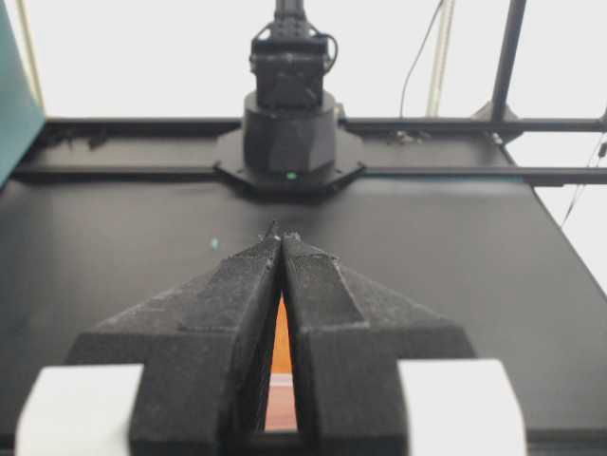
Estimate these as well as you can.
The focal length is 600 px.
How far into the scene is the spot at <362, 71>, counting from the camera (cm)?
129.9 cm
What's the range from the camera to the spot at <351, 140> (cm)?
91.5 cm
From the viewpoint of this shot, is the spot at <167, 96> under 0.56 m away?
Nope
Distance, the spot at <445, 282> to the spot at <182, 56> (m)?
0.873 m
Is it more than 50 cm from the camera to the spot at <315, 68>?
Yep
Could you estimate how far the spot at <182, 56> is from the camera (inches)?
50.9 in
